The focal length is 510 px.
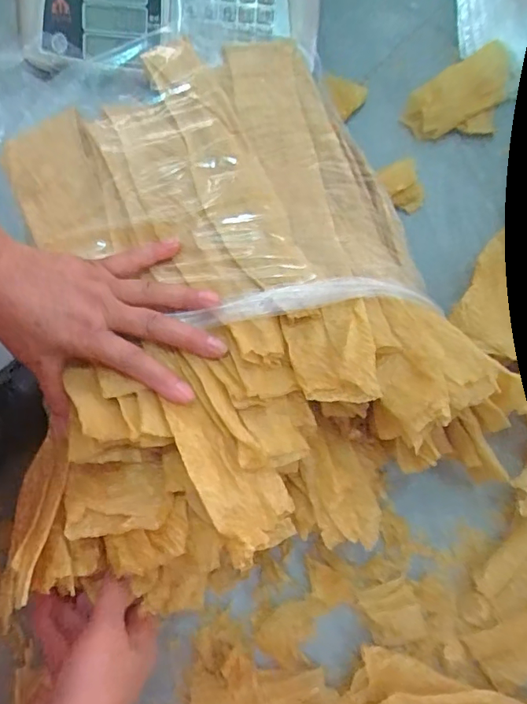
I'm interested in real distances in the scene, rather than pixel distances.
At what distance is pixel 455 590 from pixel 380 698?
115 mm

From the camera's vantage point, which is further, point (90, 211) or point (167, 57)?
point (167, 57)

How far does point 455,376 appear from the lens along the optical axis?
0.354m

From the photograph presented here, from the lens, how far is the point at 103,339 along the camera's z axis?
34.0 cm

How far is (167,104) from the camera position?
44.6cm

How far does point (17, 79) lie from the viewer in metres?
0.581

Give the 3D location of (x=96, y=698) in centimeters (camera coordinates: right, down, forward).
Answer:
(-9.7, 20.2, 29.5)

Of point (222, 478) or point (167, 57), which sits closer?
point (222, 478)

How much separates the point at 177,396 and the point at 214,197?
17.0cm

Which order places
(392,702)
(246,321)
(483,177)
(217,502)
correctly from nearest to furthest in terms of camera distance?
(217,502)
(246,321)
(392,702)
(483,177)

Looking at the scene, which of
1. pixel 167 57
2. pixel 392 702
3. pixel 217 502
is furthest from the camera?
pixel 167 57

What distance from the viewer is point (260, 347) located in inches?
13.56

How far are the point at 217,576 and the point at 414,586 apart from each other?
18.0 centimetres

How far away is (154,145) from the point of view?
0.432m

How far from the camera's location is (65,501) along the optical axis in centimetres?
35.0

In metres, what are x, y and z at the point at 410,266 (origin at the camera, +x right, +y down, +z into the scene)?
(0.125, -0.073, 0.431)

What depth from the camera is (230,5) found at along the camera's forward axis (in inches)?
22.32

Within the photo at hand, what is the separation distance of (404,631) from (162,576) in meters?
0.227

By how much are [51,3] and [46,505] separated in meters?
0.576

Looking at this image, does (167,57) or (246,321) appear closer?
(246,321)

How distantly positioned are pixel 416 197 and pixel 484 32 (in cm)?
24.3

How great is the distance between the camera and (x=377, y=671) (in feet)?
1.393

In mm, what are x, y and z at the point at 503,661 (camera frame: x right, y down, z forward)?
(209, 269, 441)
